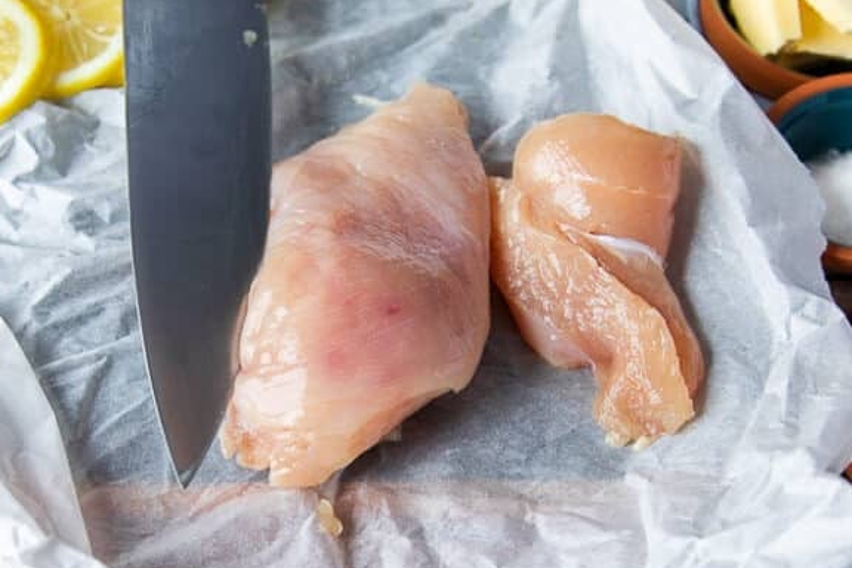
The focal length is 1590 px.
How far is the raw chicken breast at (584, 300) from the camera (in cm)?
49.5
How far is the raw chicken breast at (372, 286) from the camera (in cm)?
47.3
